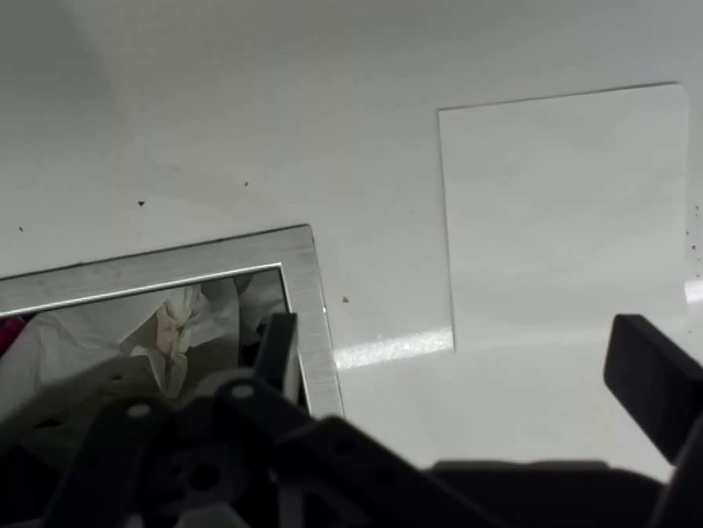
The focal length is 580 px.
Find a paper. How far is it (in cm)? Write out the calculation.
Position in the image: (568, 165)
Edge pixels: (562, 97), (580, 342)
Span in pixels = sqrt((580 - 562)^2 + (342 - 97)^2) = 246 px
Physical span: about 12.4 cm
Depth = focal length * physical span / span in pixels = 580 * 12.4 / 246 = 29.2 cm
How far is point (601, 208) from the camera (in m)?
0.285
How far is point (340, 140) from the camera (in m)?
0.267
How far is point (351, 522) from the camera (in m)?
0.081
